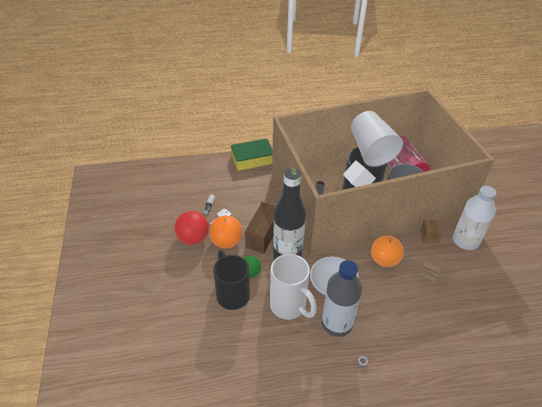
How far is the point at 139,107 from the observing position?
8.171ft

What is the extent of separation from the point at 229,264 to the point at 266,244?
0.381ft

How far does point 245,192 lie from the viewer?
46.40 inches

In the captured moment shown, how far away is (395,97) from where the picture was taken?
116.1cm

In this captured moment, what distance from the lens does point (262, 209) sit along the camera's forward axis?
1.073m

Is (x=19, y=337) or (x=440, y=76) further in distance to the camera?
(x=440, y=76)

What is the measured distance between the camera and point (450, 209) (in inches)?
43.02

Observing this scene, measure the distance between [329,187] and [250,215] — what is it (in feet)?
0.668

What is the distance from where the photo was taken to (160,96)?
8.390ft

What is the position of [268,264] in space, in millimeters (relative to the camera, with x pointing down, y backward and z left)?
(125, -1036, 4)

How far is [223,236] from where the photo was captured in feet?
3.349

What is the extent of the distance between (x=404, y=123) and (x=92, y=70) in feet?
6.620

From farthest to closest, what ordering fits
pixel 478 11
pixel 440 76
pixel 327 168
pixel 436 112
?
pixel 478 11 > pixel 440 76 > pixel 327 168 > pixel 436 112

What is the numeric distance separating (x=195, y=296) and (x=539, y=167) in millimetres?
893

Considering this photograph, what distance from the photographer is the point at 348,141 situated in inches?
47.77

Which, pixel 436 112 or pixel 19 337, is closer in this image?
pixel 436 112

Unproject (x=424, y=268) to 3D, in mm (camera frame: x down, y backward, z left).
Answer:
(128, -1004, -303)
